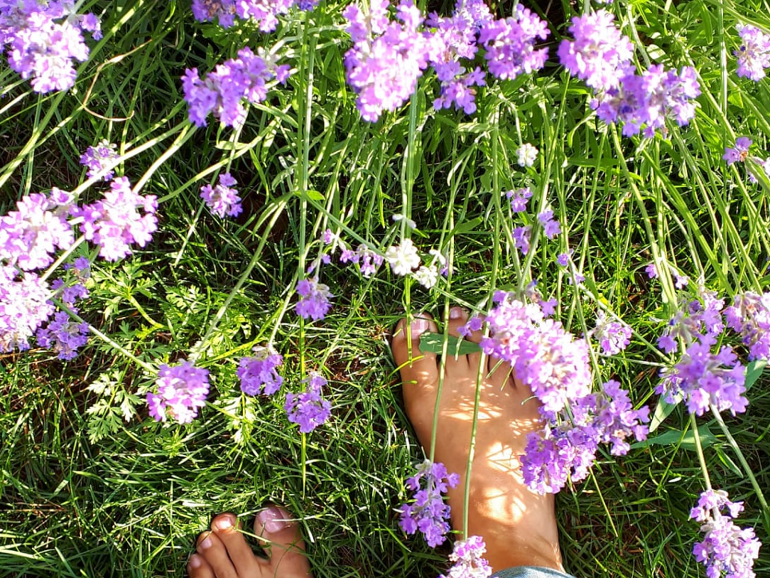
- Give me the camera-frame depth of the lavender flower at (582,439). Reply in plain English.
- In camera coordinates, the lavender flower at (582,439) has a depth of 22.1 inches.
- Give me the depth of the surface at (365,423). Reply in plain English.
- In camera coordinates, the surface at (365,423) has a depth of 29.7 inches.
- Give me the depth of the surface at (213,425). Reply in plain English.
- In camera coordinates, the surface at (213,425) has a depth of 29.3 inches.
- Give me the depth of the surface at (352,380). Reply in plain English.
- In camera coordinates, the surface at (352,380) has a depth of 29.9 inches.
